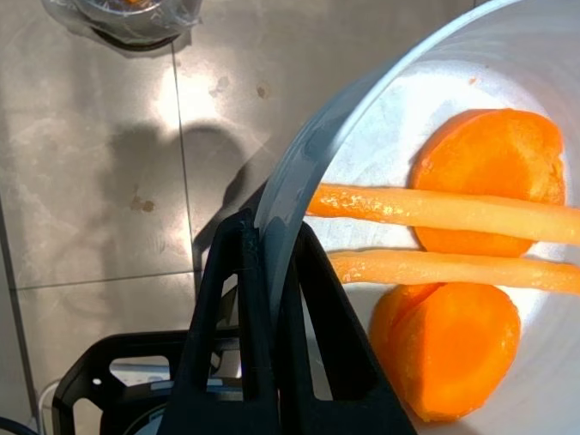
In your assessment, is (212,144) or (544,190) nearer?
(544,190)

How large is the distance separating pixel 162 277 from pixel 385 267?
0.970 meters

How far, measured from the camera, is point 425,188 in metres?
0.231

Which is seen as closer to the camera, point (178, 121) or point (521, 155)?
point (521, 155)

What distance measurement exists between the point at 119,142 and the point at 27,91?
19.6 centimetres

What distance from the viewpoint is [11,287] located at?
1.080 m

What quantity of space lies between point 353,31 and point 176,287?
2.029 ft

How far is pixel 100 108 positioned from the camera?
41.53 inches

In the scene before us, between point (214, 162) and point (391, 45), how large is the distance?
16.23 inches

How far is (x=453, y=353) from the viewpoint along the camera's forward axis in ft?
0.761

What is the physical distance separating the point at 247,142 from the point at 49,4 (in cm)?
44.0

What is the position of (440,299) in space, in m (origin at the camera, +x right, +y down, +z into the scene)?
(0.059, 0.033, 0.230)

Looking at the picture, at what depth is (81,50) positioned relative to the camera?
3.372 feet

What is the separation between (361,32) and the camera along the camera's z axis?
3.718 feet

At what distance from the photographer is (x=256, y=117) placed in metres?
1.121

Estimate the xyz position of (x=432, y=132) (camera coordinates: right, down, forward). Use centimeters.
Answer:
(5.6, -3.3, 23.5)

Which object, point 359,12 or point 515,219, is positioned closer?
point 515,219

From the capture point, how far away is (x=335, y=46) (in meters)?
1.128

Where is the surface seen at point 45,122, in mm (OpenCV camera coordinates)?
(-470, -185, 1038)

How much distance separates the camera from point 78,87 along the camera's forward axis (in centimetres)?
103.9

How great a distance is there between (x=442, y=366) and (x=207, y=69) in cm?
94.8
